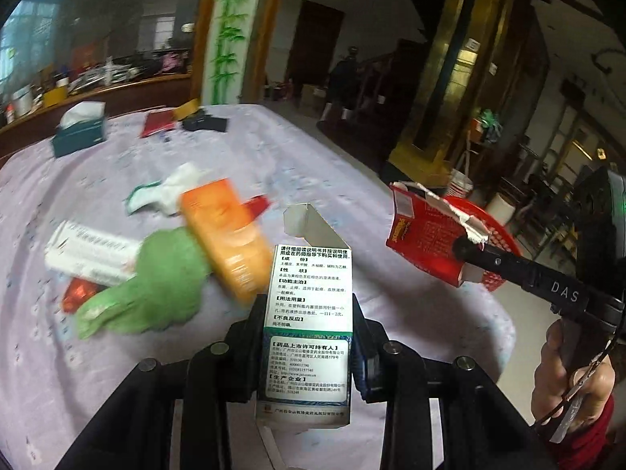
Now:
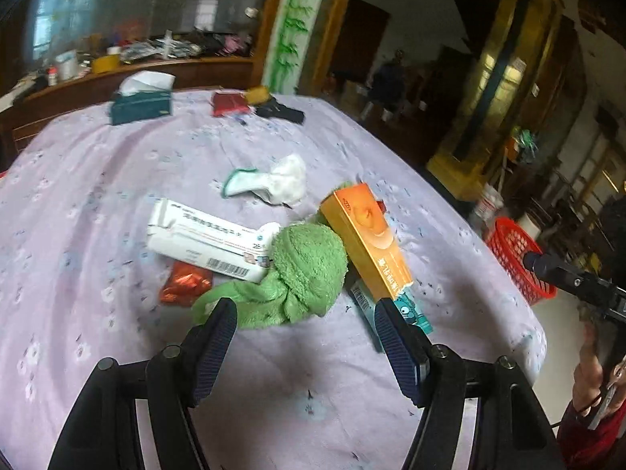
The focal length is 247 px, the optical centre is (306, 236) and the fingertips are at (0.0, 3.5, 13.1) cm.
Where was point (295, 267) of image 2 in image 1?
[144, 272]
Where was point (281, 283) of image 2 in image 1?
[138, 289]
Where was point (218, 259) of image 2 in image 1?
[98, 270]
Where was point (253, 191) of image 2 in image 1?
[150, 204]
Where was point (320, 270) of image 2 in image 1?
[165, 274]
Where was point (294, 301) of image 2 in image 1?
[152, 305]
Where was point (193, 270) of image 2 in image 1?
[83, 282]
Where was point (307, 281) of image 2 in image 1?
[155, 285]
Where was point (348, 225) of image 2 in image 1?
[196, 225]
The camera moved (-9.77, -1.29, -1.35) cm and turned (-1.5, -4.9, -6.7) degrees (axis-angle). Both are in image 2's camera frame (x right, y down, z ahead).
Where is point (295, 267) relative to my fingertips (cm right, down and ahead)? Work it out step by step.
Same point in image 1: (144, 272)
Lens distortion: too large to triangulate
Depth by eye: about 17.2 cm
Right of the camera = (x - centre x) * depth / focal length = (295 - 306) * 17.2 / 247 = -0.8 cm
Down from the camera = (y - centre y) * depth / focal length = (267 - 236) * 17.2 / 247 = 2.2 cm
Offset = (right, down, depth) - fingertips = (-0.8, 2.2, 17.2) - (0.0, 3.5, 13.1) = (-0.8, -1.3, 4.1) cm
If I closed now, would that point be between the fingertips? no
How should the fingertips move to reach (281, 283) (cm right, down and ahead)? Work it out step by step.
Same point in image 1: (138, 289)
Lens distortion: too large to triangulate
Depth by eye: about 17.3 cm
Right of the camera = (x - centre x) * depth / focal length = (281 - 306) * 17.3 / 247 = -1.8 cm
Down from the camera = (y - centre y) * depth / focal length = (283 - 236) * 17.3 / 247 = 3.3 cm
Offset = (right, down, depth) - fingertips = (-1.8, 3.3, 17.3) - (0.0, 3.5, 13.1) = (-1.8, -0.2, 4.2) cm
If I closed now, would that point be between the fingertips? no
